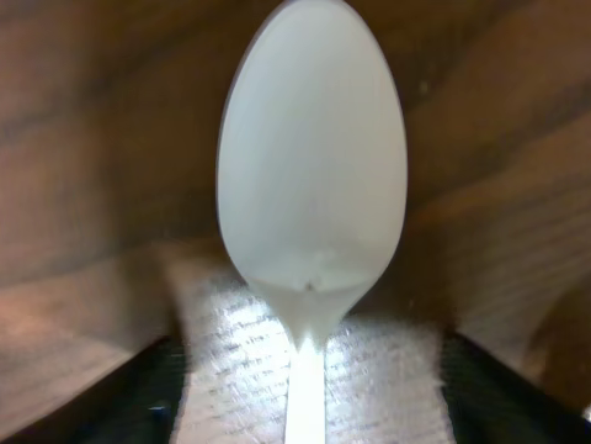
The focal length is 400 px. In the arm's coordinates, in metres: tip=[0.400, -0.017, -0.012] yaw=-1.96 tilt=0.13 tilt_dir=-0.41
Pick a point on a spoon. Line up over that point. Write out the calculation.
Spoon: at (313, 165)
Spot straight below the gripper: (304, 365)
Offset right in the image ≈ 0.001 m
Offset up in the image ≈ 0.049 m
Image right, in the arm's axes = (cos(yaw), sin(yaw)) = (cos(-1.96), sin(-1.96)) = (-0.379, -0.925)
Image up, in the arm's axes = (-sin(yaw), cos(yaw)) = (0.925, -0.379)
Move = offset right × image right + offset up × image up = 0.001 × (-0.379, -0.925) + 0.049 × (0.925, -0.379) = (0.045, -0.019) m
New position = tip + move = (0.400, -0.017) + (0.045, -0.019) = (0.445, -0.036) m
Length of the move = √(0.045² + (-0.019)²) = 0.049 m
Already lined up (within 0.02 m)? 0.049 ≥ 0.02, so no
